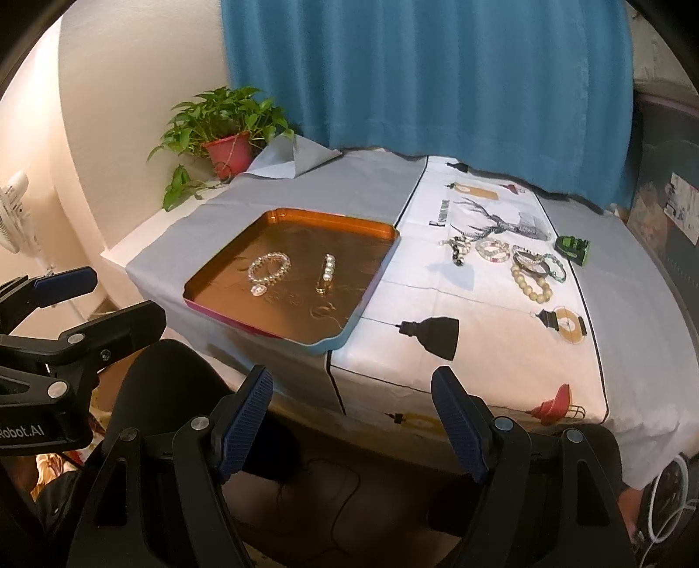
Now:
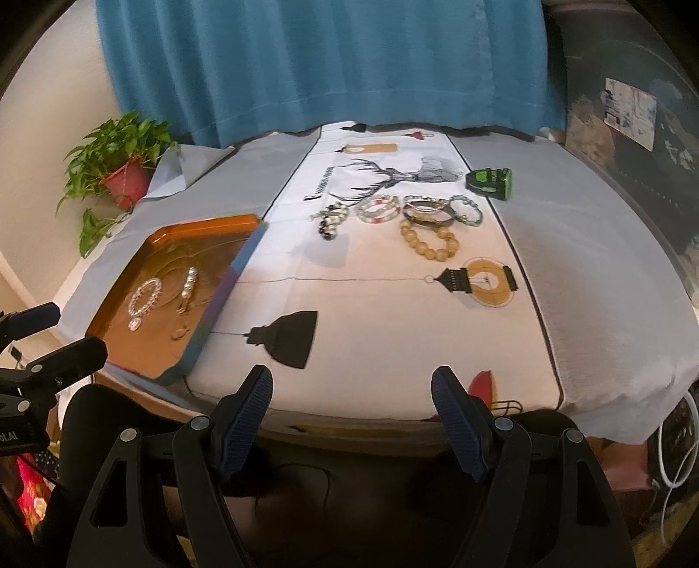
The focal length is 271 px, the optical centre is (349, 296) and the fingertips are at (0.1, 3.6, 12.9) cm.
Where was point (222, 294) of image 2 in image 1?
[373, 287]
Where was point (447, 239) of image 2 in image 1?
[544, 287]
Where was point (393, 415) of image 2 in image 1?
[509, 404]
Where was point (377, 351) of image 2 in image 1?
[501, 357]
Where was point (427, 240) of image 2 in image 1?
[531, 285]
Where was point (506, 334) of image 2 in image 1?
[577, 363]
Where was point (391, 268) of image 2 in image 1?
[506, 299]
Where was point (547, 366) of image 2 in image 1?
[600, 390]
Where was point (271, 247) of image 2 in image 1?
[408, 258]
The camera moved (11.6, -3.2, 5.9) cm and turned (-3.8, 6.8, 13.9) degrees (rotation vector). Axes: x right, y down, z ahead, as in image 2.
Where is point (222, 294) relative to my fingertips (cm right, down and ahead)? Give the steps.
In image 1: (373, 287)
Lens distortion: too large to triangulate
Depth by eye ≈ 25.9 cm
Right of the camera ≈ -13.2 cm
Down from the camera ≈ -0.1 cm
From the fingertips = (right, down, depth) − fingertips = (-13.2, -0.1, 25.9) − (0.1, 3.6, 12.9) = (-13.3, -3.7, 13.0) cm
If I closed now, would that point be between the fingertips? no
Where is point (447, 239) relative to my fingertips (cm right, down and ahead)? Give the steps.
In image 1: (544, 287)
Lens distortion: too large to triangulate
Depth by eye ≈ 27.5 cm
Right of the camera ≈ 10.6 cm
Down from the camera ≈ -6.1 cm
From the fingertips = (right, down, depth) − fingertips = (10.6, -6.1, 27.5) − (0.1, 3.6, 12.9) = (10.5, -9.7, 14.6) cm
If I closed now, would that point be between the fingertips? no
